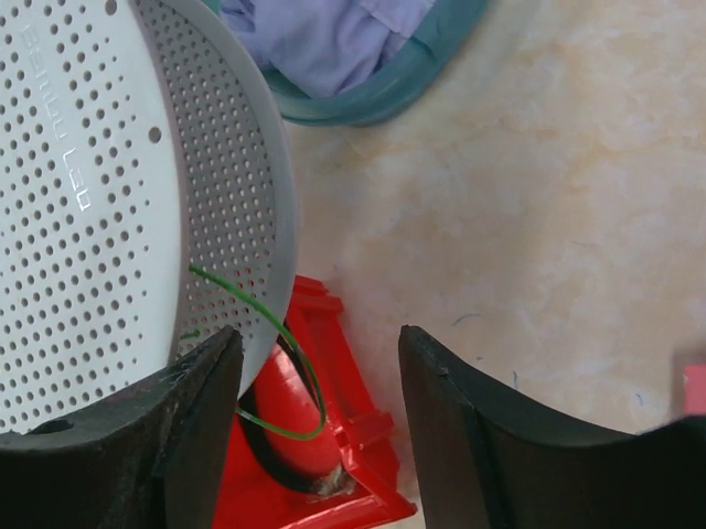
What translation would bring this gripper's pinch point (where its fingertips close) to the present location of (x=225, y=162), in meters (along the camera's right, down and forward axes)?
(-0.035, -0.057, 0.018)

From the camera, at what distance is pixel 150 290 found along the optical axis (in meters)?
0.109

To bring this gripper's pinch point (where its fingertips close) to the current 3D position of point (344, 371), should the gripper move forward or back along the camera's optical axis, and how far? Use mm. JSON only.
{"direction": "forward", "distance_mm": 175}

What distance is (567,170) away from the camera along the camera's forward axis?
1.018ft

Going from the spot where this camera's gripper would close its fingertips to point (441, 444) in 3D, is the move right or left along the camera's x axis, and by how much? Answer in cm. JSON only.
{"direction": "right", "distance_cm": 2.8}

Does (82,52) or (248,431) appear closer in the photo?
(82,52)

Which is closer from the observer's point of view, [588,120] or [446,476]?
[446,476]

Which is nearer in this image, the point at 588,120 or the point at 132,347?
the point at 132,347

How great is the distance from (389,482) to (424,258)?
0.148m

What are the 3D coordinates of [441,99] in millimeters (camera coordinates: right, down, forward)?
(65, -121, 352)

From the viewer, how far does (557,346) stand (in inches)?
11.70

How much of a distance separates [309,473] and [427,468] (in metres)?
0.261

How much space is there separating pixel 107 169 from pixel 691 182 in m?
0.308

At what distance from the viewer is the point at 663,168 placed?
289 millimetres

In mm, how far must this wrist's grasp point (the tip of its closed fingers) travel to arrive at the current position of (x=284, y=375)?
232

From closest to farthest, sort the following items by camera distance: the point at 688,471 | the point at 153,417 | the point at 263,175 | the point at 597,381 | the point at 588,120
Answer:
the point at 688,471, the point at 153,417, the point at 263,175, the point at 597,381, the point at 588,120

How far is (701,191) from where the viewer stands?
279 mm

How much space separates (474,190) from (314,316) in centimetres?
14.0

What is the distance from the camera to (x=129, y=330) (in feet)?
0.369

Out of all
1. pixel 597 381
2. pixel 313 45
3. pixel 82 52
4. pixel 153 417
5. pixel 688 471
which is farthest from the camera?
pixel 313 45

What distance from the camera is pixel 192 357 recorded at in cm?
10.9

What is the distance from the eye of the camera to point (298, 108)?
30.1 centimetres

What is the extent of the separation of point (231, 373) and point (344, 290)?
0.231 m

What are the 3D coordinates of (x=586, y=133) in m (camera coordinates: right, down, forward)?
(0.148, -0.083, 0.309)

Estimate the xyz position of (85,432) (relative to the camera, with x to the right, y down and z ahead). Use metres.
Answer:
(-0.038, 0.024, 0.066)

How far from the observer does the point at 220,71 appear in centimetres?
16.3

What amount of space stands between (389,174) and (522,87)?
10.7 centimetres
